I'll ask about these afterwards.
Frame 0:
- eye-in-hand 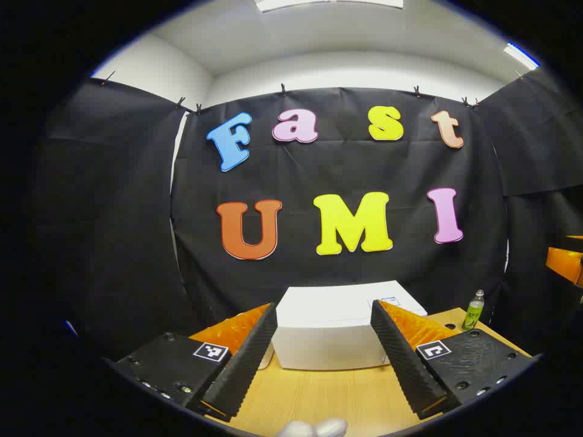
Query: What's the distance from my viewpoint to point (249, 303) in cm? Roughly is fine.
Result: 82 cm
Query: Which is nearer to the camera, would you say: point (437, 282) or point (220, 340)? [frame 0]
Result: point (220, 340)
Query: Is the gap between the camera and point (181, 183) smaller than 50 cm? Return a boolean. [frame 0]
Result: false
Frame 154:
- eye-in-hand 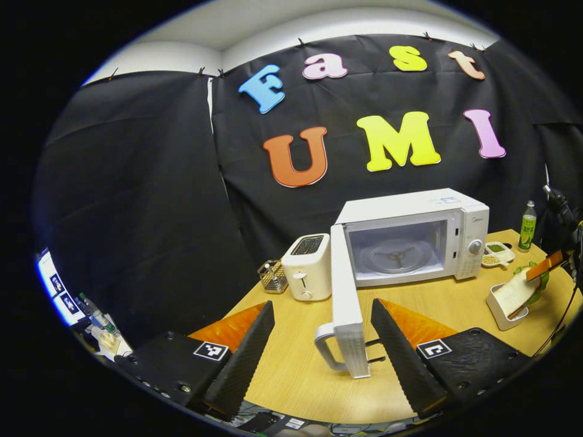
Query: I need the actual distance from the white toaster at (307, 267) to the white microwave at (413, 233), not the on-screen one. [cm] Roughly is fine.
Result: 39 cm
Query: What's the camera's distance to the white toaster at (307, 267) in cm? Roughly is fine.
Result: 49 cm
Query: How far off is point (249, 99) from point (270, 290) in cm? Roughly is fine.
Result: 103 cm
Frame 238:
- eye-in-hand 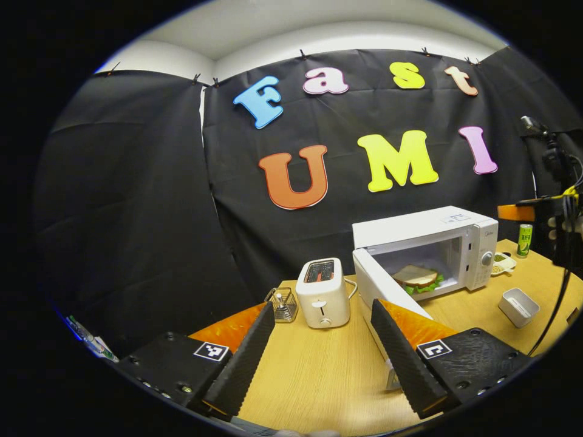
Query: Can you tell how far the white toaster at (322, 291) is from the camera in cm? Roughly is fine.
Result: 42 cm
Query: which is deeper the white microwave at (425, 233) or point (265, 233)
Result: point (265, 233)
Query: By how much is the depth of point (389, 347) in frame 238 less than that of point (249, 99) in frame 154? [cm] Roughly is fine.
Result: 76 cm
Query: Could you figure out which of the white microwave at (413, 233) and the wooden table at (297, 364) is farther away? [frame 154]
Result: the white microwave
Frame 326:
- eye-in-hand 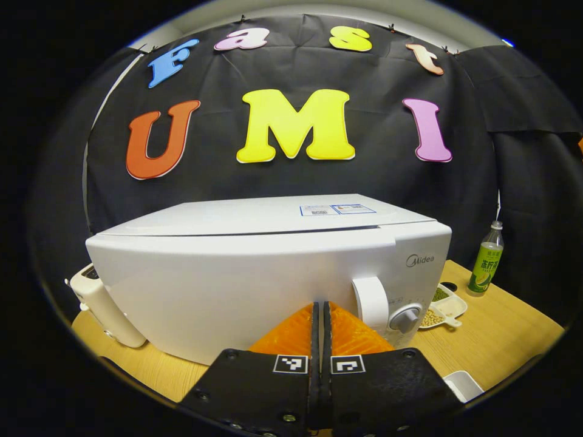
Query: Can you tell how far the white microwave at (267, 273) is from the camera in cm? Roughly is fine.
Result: 13 cm
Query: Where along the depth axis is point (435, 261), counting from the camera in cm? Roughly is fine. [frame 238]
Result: 50 cm
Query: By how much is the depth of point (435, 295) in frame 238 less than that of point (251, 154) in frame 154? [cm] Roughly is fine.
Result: 50 cm
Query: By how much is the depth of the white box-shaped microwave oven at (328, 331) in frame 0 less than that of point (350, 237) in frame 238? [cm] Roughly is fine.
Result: 44 cm
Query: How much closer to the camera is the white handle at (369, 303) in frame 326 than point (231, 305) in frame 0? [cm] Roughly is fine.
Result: 73 cm
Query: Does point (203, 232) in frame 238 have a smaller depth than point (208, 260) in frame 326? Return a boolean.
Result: false
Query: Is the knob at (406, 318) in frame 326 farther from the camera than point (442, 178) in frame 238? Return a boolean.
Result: false
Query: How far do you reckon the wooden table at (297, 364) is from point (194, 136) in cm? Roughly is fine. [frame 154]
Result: 106 cm
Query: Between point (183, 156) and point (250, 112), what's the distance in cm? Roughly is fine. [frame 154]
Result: 42 cm
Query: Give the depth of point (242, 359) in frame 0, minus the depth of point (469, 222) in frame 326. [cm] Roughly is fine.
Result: -42 cm
